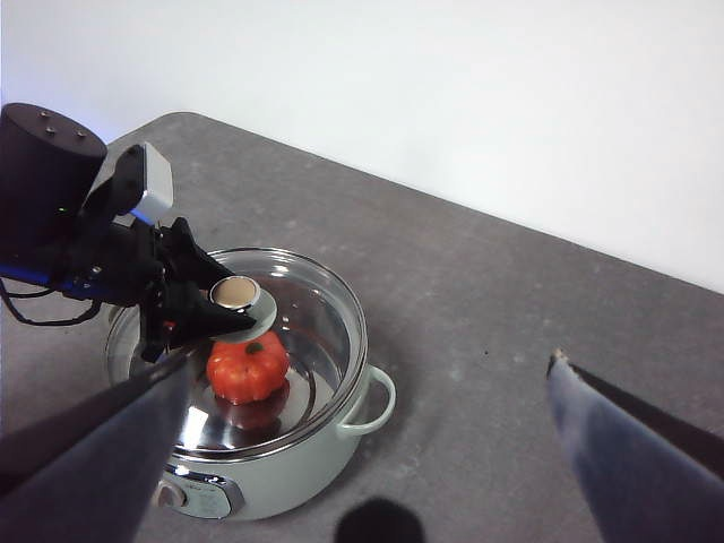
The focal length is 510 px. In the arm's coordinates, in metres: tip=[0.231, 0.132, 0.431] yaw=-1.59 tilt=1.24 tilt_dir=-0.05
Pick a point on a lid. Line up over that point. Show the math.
Lid: at (318, 325)
Where the gripper would land: below the image
Offset right in the image ≈ -0.027 m
Offset up in the image ≈ 0.305 m
Image right, in the arm's axes = (cos(yaw), sin(yaw)) = (cos(-1.59), sin(-1.59)) = (-0.019, -1.000)
Image up, in the arm's axes = (-sin(yaw), cos(yaw)) = (1.000, -0.019)
Move = offset right × image right + offset up × image up = -0.027 × (-0.019, -1.000) + 0.305 × (1.000, -0.019) = (0.306, 0.021) m
New position = tip + move = (0.231, 0.132) + (0.306, 0.021) = (0.537, 0.153) m
Length of the move = √(0.306² + 0.021²) = 0.307 m
Already lined up (within 0.02 m)? 0.307 ≥ 0.02, so no
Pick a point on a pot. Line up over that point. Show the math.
Pot: at (252, 460)
Where the gripper would land: below the image
Offset right in the image ≈ -0.064 m
Offset up in the image ≈ 0.126 m
Image right, in the arm's axes = (cos(yaw), sin(yaw)) = (cos(-1.59), sin(-1.59)) = (-0.019, -1.000)
Image up, in the arm's axes = (-sin(yaw), cos(yaw)) = (1.000, -0.019)
Move = offset right × image right + offset up × image up = -0.064 × (-0.019, -1.000) + 0.126 × (1.000, -0.019) = (0.127, 0.062) m
New position = tip + move = (0.231, 0.132) + (0.127, 0.062) = (0.358, 0.194) m
Length of the move = √(0.127² + 0.062²) = 0.141 m
Already lined up (within 0.02 m)? 0.141 ≥ 0.02, so no
